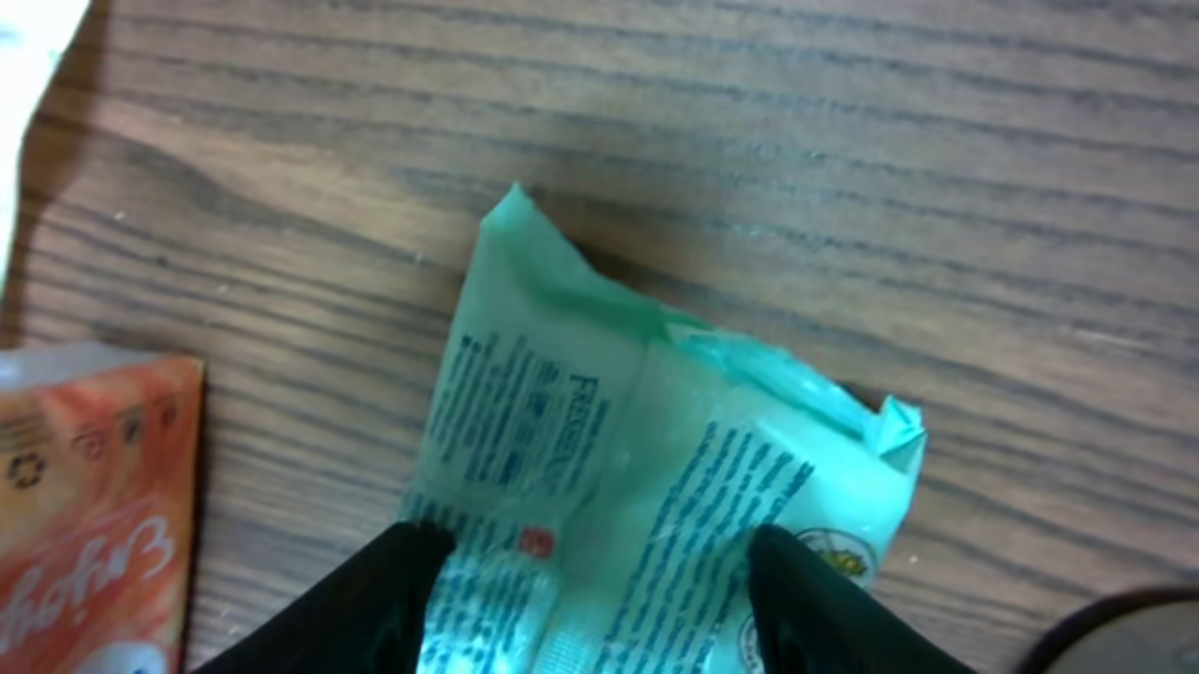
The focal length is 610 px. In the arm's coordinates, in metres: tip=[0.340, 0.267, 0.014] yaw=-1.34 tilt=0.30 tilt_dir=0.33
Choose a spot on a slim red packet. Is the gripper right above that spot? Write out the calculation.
Slim red packet: at (98, 401)
Spot straight below the gripper: (594, 540)
Error right in the image ≈ -0.077 m
Error up in the image ≈ 0.024 m
Image right, in the arm's axes = (cos(yaw), sin(yaw)) = (cos(-1.34), sin(-1.34)) = (0.229, -0.973)
Image up, in the arm's axes = (-sin(yaw), cos(yaw)) = (0.973, 0.229)
Move = error right * image right + error up * image up = -0.077 * (0.229, -0.973) + 0.024 * (0.973, 0.229) = (0.006, 0.080) m
Goal = tip + move = (0.340, 0.267) + (0.006, 0.080) = (0.346, 0.347) m
Distance to move = sqrt(0.006^2 + 0.080^2) = 0.080 m
Lined up (within 0.02 m)? 0.080 >= 0.02, so no
